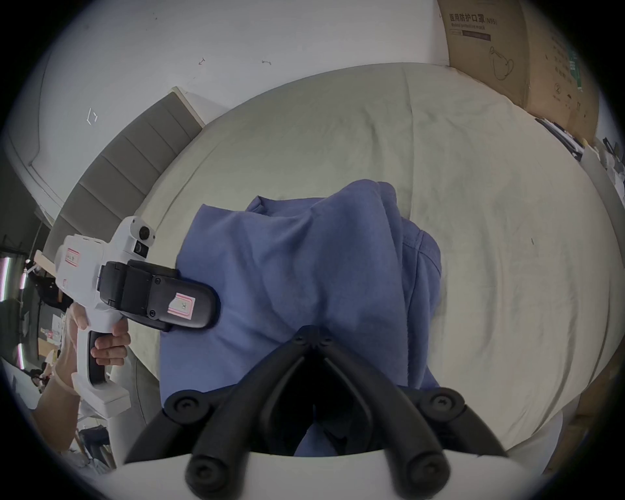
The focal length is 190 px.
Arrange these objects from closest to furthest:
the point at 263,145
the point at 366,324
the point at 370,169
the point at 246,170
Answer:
the point at 366,324, the point at 370,169, the point at 246,170, the point at 263,145

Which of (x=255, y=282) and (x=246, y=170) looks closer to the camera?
(x=255, y=282)

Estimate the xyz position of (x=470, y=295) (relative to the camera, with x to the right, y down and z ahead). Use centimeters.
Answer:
(11.1, 3.1, 9.6)

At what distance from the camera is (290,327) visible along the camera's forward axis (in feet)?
0.37

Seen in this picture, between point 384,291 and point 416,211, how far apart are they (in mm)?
88

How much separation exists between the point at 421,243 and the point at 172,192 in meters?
0.56

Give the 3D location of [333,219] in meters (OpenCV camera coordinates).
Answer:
(0.014, -0.021, 0.122)

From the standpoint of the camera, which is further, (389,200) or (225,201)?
(225,201)

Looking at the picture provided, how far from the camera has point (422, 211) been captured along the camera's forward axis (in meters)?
0.14

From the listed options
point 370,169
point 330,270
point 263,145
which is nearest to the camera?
point 330,270

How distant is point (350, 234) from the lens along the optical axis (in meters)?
0.11

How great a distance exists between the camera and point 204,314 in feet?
0.39

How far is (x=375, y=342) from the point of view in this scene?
87 mm

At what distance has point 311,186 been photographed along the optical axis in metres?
0.20

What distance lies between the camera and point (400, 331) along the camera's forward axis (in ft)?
0.28

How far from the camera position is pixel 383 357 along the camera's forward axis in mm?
82

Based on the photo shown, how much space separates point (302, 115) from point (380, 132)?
204 mm

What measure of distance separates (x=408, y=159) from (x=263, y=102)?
69.9 centimetres

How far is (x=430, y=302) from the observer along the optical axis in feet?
0.33

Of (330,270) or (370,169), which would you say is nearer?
(330,270)

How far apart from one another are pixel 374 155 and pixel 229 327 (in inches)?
8.88

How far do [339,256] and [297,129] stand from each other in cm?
29.0

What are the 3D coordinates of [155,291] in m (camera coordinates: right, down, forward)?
(-0.126, 0.033, 0.112)
